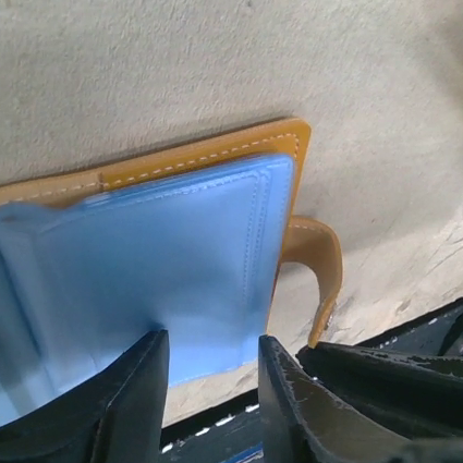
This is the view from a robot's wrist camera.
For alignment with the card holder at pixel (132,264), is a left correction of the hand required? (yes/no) Yes
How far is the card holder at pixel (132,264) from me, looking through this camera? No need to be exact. Roughly 0.12 m
